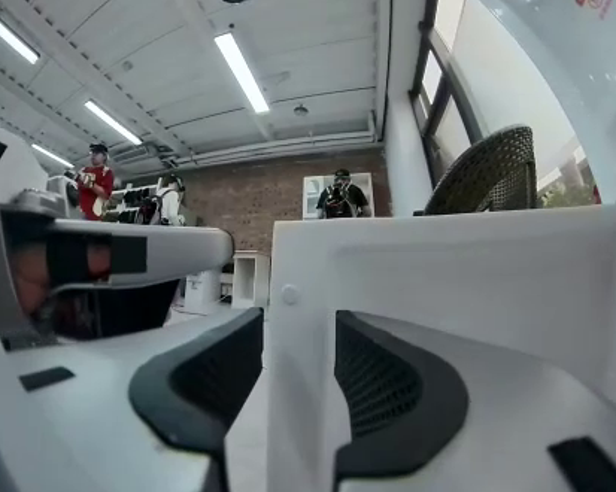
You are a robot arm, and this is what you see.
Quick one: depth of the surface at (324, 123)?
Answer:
326.6 centimetres
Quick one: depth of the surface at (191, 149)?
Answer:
398.6 centimetres
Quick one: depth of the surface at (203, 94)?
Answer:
259.2 centimetres
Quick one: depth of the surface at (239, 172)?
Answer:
385.5 centimetres
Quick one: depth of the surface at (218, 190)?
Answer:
389.1 centimetres
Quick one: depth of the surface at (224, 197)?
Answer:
383.4 centimetres
